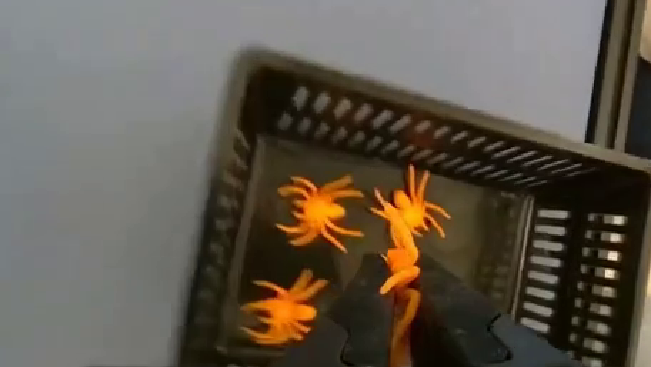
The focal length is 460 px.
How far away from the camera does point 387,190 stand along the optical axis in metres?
0.189

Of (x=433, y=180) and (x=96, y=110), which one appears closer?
(x=96, y=110)

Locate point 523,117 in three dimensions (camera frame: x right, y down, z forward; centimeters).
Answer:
(9.3, -3.1, 21.6)

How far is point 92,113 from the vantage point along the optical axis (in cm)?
16.4

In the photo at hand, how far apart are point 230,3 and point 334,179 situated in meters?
0.078

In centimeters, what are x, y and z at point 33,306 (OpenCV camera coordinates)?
(-10.0, 4.2, 15.8)

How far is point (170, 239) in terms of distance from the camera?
0.171 metres

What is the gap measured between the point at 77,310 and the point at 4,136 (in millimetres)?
64

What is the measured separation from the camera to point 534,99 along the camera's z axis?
0.218 m

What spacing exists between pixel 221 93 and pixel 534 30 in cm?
14.9

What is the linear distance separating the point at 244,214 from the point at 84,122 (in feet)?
0.211

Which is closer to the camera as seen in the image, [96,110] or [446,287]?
[446,287]

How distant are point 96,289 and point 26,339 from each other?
27mm

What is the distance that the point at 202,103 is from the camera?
175 mm

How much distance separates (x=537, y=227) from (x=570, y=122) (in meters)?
0.059

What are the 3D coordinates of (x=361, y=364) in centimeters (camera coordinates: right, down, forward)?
(0.5, 2.3, 5.8)

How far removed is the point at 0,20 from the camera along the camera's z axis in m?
0.157

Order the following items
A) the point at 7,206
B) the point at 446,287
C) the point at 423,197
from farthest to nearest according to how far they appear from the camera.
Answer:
the point at 423,197 → the point at 7,206 → the point at 446,287

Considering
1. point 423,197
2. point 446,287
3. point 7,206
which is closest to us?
point 446,287

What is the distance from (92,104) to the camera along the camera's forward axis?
6.46 inches

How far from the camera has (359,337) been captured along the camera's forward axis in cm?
6.5

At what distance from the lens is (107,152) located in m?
0.165

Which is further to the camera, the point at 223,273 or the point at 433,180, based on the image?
the point at 433,180
